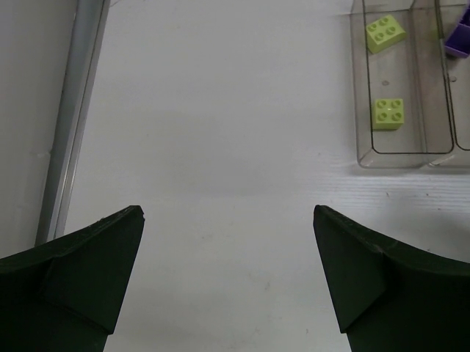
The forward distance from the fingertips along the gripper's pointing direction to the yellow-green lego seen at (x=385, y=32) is 29.0 centimetres.
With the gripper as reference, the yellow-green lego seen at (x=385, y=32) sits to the right.
